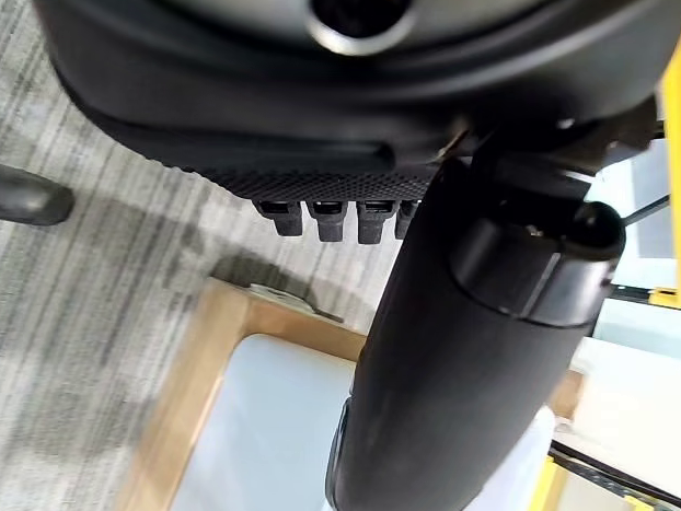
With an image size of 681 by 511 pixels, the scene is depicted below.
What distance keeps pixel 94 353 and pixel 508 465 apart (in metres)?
0.639

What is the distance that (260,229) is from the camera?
620 mm

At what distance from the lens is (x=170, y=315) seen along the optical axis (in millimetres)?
550

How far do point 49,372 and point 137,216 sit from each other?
24.7 cm

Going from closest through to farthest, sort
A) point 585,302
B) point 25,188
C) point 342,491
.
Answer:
point 585,302 < point 342,491 < point 25,188

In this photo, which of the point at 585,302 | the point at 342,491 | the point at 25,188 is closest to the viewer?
the point at 585,302

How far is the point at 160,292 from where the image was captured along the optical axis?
1.763 ft

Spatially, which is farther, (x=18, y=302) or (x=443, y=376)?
(x=18, y=302)

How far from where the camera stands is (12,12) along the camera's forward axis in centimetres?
39.6

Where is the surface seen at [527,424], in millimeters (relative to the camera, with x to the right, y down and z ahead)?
(41, 37, 71)

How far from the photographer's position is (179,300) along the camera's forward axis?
55.4 centimetres

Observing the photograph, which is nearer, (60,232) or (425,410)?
(425,410)

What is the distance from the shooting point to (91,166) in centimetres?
46.9

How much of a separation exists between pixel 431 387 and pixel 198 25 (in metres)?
0.072

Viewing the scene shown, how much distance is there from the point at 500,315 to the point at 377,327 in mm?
28

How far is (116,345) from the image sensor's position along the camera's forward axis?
0.511 m

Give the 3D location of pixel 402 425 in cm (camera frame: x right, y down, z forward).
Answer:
(1.4, 3.8, 7.3)

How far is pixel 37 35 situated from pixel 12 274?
296mm

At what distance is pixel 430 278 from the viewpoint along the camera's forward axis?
62 mm

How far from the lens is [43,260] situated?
0.453 meters

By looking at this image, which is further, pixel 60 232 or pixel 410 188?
pixel 60 232

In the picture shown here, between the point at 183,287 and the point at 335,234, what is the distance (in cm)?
43.7

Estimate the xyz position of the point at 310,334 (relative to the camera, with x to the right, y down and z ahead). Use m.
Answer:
(-0.043, 0.113, 0.468)
